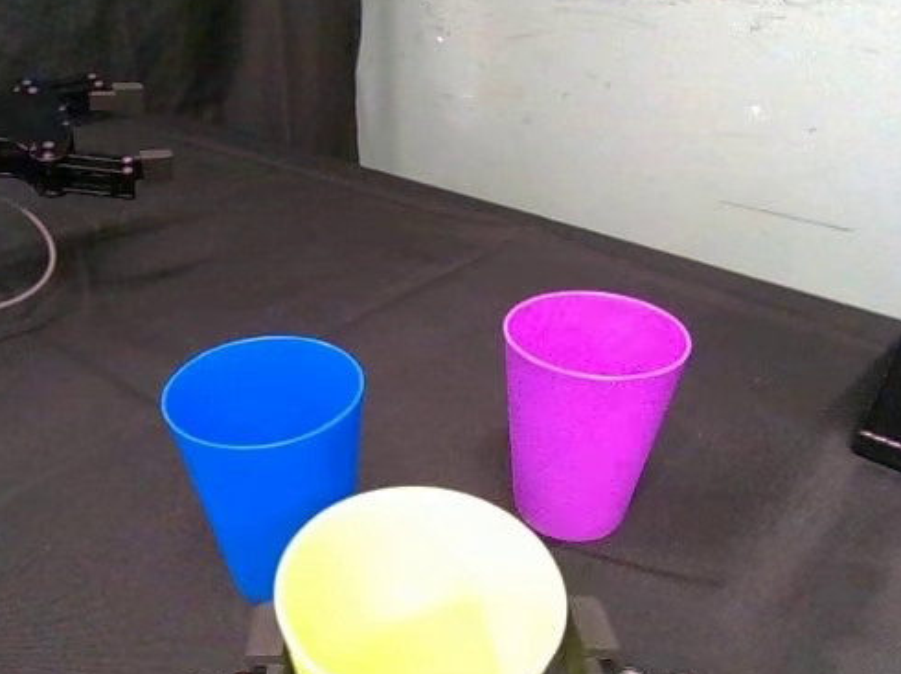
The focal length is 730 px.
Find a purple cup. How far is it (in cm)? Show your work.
Location: (593, 357)
Edges: (594, 293), (609, 533)
Size in pixels = √((609 − 594)² + (533 − 293)²) = 240 px
Physical size ≈ 9.3 cm
Distance = focal length × physical size ÷ size in pixels = 730 × 9.3 ÷ 240 = 28.3 cm
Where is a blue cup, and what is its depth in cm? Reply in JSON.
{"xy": [262, 412], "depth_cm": 26.8}
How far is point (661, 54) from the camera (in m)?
0.70
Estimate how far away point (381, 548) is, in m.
0.18
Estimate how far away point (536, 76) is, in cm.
81.7
